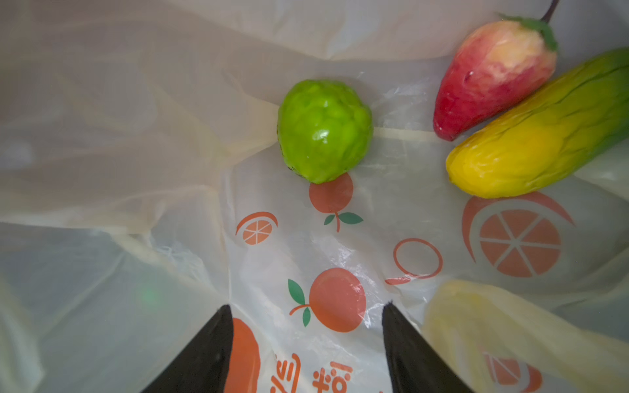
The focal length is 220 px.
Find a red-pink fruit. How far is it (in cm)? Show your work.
Location: (490, 78)
Endpoints: (461, 44), (507, 108)
Span in pixels = √((507 - 461)² + (108 - 44)²) = 79 px
Actual span ≈ 4.8 cm
Distance from the camera = focal length · actual span / span in pixels = 220 · 4.8 / 79 = 13.4 cm
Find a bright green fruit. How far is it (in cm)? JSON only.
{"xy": [325, 131], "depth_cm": 16.0}
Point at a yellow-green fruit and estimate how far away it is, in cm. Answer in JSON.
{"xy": [544, 142], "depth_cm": 12.3}
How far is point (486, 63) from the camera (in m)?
0.131
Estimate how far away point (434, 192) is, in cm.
18.1
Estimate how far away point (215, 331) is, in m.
0.078
